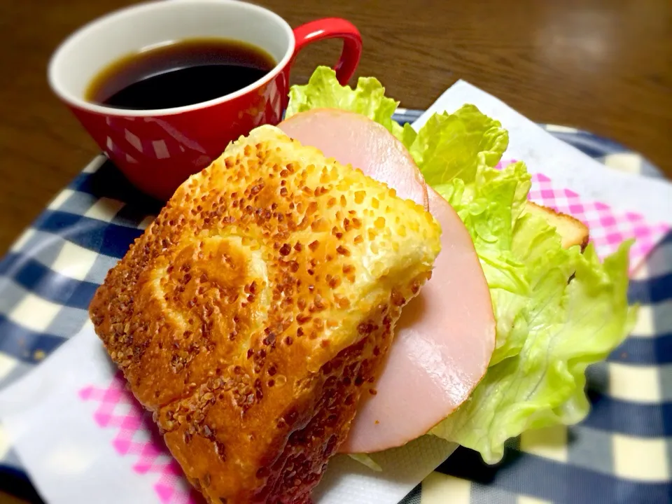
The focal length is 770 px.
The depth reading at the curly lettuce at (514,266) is 275 mm.
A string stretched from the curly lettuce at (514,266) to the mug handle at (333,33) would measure 123 mm.
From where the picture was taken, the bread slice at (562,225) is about 310 mm away.
